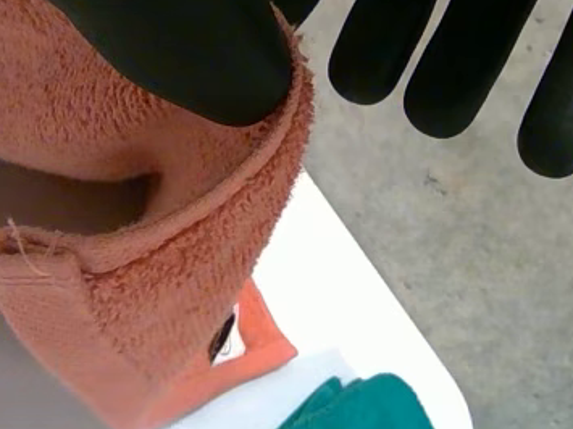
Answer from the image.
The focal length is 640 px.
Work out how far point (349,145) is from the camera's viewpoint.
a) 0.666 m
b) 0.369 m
a) 0.666 m
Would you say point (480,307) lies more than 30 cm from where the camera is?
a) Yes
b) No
a) Yes
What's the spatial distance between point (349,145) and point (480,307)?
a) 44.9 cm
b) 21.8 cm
b) 21.8 cm
